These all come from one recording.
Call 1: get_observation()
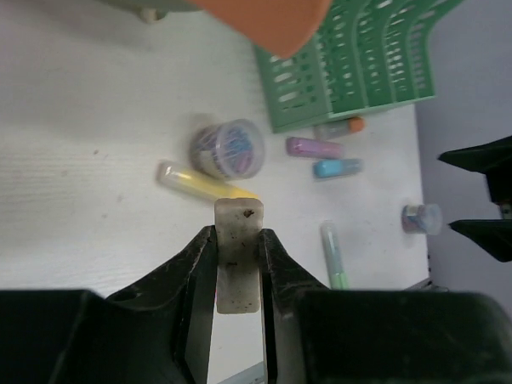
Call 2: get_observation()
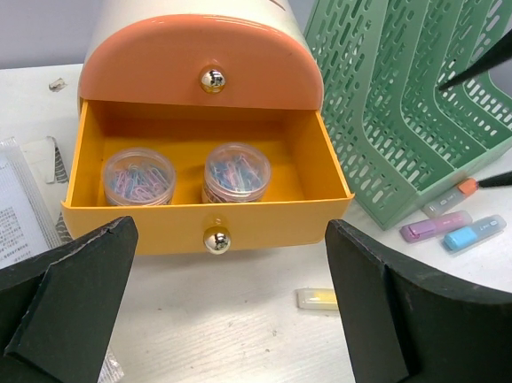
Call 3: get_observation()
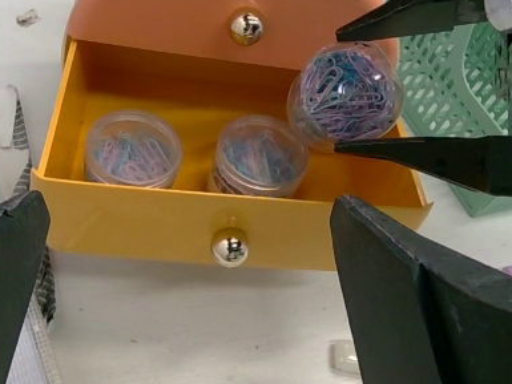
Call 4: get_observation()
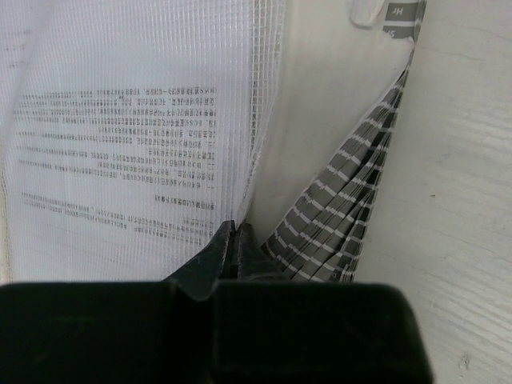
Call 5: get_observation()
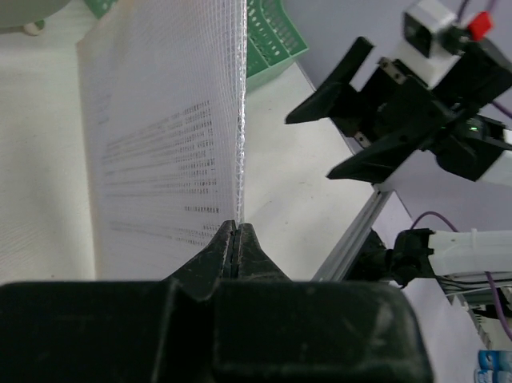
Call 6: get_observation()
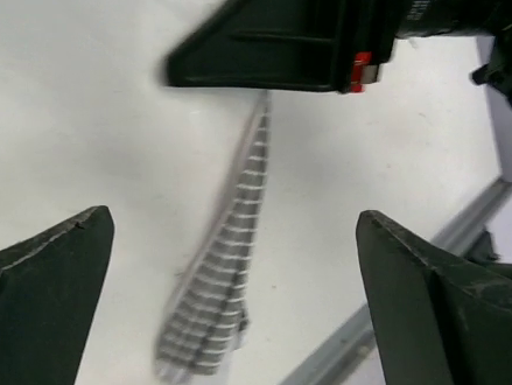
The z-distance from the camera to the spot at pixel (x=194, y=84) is 21 centimetres.
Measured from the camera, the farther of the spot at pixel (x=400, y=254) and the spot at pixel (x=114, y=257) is the spot at pixel (x=114, y=257).
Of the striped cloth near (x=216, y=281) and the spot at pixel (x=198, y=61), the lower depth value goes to the spot at pixel (x=198, y=61).
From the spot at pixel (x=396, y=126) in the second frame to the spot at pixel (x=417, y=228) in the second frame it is 15 centimetres.
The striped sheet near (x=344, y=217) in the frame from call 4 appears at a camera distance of 13 centimetres.
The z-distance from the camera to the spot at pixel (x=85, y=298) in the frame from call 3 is 40 centimetres.
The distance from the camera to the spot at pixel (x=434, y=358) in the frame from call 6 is 9 centimetres.
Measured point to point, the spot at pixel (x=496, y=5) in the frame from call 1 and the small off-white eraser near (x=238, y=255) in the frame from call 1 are 82 centimetres apart.
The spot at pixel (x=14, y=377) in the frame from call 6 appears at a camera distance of 9 centimetres.
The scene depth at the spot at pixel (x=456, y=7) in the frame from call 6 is 23 centimetres.
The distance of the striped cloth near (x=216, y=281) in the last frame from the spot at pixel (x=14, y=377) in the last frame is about 18 centimetres.
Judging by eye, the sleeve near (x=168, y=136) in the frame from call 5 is 18 centimetres from the camera.
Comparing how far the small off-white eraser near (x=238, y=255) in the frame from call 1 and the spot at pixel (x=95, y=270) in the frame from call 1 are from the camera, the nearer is the small off-white eraser near (x=238, y=255) in the frame from call 1.
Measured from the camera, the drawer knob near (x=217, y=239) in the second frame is 28 centimetres away.
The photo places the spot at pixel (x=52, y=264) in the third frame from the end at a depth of 22 centimetres.
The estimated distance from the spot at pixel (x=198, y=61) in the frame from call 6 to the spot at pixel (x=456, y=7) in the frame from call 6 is 13 centimetres.
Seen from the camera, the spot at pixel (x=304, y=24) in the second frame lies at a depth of 67 centimetres.
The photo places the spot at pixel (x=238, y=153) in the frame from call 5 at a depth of 14 centimetres.
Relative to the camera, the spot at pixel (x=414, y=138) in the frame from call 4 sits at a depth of 12 centimetres.
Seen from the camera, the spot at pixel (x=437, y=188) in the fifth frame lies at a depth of 78 centimetres.
